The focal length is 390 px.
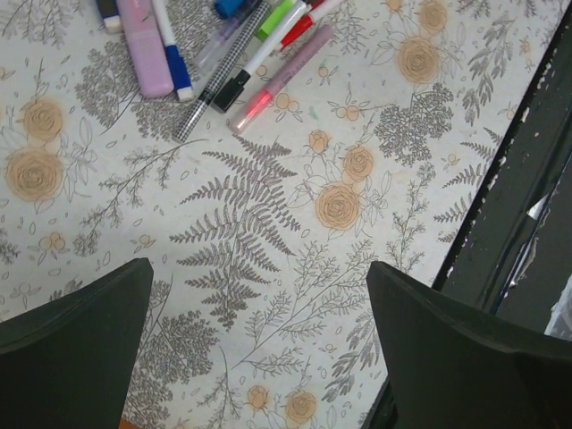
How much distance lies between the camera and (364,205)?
335 millimetres

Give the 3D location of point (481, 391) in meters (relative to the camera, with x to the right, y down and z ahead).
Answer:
(0.037, 0.034, 0.074)

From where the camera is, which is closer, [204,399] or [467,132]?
[204,399]

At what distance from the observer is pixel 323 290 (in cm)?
32.9

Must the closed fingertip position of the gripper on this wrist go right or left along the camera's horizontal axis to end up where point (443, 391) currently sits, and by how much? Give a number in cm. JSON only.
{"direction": "right", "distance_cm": 4.6}

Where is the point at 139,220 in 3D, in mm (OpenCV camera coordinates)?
(-113, 4, 292)

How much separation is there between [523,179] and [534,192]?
18 millimetres

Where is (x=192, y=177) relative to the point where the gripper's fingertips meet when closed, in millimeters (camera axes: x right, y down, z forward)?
(-64, -50, 151)

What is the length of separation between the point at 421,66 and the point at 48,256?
0.343 m

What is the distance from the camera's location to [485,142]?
360mm

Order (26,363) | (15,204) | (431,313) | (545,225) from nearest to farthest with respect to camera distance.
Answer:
(26,363)
(431,313)
(15,204)
(545,225)

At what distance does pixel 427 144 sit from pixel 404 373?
0.273 metres

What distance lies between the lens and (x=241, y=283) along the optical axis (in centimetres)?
31.2

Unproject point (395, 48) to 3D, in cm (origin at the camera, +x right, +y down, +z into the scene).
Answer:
(9.4, -14.3, 33.6)

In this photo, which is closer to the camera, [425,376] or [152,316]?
[425,376]

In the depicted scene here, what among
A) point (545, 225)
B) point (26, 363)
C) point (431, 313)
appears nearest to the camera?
point (26, 363)

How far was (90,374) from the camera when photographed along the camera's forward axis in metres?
0.094

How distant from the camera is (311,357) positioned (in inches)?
12.93

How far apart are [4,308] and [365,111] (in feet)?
1.065

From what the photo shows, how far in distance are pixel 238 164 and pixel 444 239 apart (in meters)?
0.198

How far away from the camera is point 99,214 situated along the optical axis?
28.5 cm

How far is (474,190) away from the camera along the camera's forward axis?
35.9 centimetres

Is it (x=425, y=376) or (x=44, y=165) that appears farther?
(x=44, y=165)

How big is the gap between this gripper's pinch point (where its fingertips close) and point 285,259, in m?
0.172

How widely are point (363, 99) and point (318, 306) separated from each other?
0.589 feet

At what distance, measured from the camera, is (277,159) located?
12.43 inches

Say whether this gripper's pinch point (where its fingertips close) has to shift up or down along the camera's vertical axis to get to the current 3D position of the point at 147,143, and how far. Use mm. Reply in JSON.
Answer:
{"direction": "up", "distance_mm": 75}
